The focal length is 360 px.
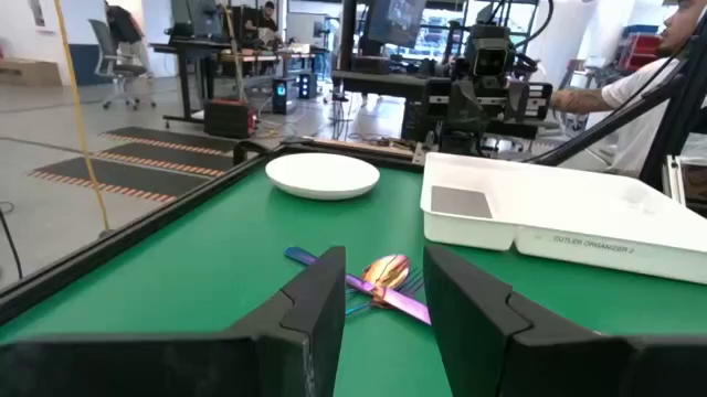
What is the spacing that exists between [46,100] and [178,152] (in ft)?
9.547

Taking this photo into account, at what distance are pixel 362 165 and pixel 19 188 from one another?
3.081 m

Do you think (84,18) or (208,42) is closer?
(208,42)

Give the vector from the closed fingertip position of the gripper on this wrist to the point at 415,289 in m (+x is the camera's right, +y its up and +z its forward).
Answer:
(0.053, -0.074, 0.273)

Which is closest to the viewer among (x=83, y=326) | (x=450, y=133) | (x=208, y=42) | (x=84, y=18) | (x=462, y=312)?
(x=462, y=312)

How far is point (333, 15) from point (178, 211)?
16.850ft

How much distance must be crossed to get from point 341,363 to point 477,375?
0.239 meters

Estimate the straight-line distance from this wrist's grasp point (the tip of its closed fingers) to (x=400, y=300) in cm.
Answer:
25.5

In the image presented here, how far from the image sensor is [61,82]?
206.06 inches

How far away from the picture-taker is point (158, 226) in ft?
1.497

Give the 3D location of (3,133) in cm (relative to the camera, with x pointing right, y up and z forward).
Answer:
(-360.1, 70.4, 361.9)

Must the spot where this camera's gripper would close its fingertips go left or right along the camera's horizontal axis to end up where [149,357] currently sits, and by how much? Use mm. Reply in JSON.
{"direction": "left", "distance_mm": 30}

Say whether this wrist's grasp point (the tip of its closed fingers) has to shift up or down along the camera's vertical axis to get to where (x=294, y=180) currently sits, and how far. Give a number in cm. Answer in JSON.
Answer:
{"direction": "up", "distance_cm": 5.9}

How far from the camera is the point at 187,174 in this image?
2.990 meters

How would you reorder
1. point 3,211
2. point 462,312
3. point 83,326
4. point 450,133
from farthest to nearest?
point 3,211
point 450,133
point 83,326
point 462,312

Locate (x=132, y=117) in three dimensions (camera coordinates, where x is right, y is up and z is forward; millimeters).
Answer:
(-2936, 1118, 4636)

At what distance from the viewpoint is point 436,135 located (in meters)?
0.791

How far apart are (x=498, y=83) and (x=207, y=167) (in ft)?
10.092

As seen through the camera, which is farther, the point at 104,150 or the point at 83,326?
the point at 104,150

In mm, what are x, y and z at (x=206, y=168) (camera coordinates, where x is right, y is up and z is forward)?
(-1347, 310, 3193)

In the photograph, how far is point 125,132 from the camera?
402.5cm

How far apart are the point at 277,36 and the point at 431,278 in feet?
16.584

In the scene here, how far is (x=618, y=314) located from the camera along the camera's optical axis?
1.210ft

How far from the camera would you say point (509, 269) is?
0.433 meters

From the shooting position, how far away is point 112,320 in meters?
0.311

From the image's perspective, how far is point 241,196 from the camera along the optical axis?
22.53 inches

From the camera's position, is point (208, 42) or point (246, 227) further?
point (208, 42)
